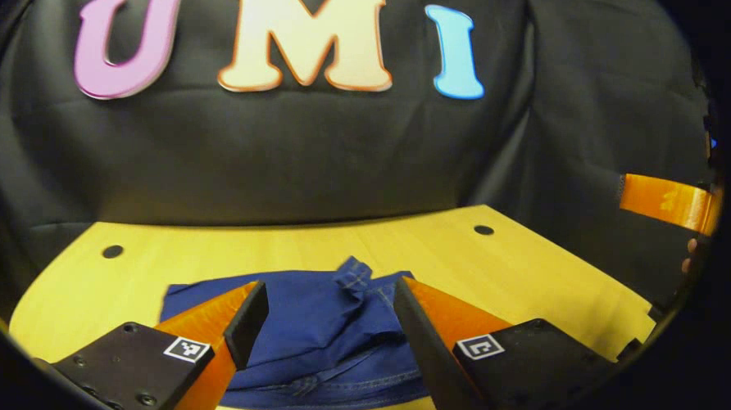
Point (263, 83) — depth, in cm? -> 40.0 cm from the camera.
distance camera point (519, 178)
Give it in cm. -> Point (519, 178) sits about 75.6 cm away.
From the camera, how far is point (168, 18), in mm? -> Maybe 261 mm.
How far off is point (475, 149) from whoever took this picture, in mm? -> It's about 652 mm away.
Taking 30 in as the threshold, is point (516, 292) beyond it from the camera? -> No
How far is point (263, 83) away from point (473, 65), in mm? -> About 513 mm.
